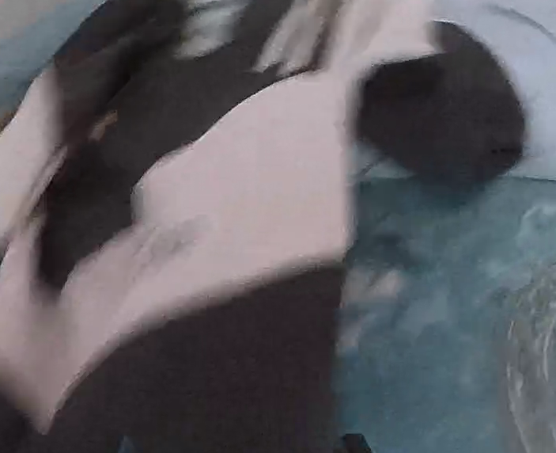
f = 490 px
Question: What's the depth of the point at (x=509, y=132) in this frame?
A: 6 in B: 12 in
Answer: B

Question: I need to know which of the point at (x=535, y=326) and the point at (x=533, y=233) is farther from the camera.
A: the point at (x=535, y=326) B: the point at (x=533, y=233)
Answer: B

Question: How far is the point at (x=494, y=274) from me, looking through this camera?
A: 10 in B: 78 in C: 20 in D: 40 in
Answer: A

Question: Relative to the camera, is the point at (x=448, y=243) farther off than the point at (x=498, y=400)?
A: Yes B: No
Answer: A

Question: Compute the depth of the point at (x=42, y=43) in camera coordinates.
A: 50 in B: 31 in C: 19 in
Answer: C

